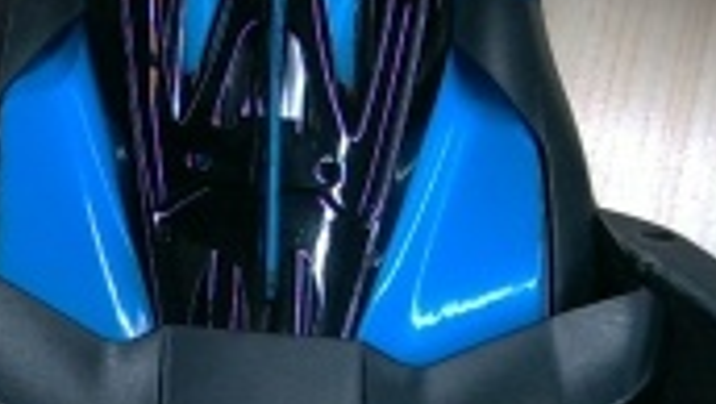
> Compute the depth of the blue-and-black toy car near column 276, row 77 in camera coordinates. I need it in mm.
79 millimeters
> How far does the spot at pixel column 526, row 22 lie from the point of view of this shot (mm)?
92 millimeters
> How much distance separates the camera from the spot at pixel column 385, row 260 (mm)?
79 millimeters
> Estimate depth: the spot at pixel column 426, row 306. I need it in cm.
7.8 centimeters
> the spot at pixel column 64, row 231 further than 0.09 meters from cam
no
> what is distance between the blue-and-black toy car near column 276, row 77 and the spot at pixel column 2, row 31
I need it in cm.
2.6 centimeters
